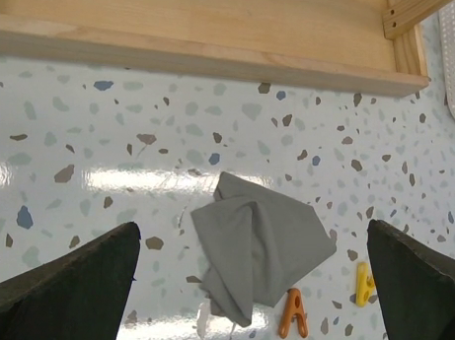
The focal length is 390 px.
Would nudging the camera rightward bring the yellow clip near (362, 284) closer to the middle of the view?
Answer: yes
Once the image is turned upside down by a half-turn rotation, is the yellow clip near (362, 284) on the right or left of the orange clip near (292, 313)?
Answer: left
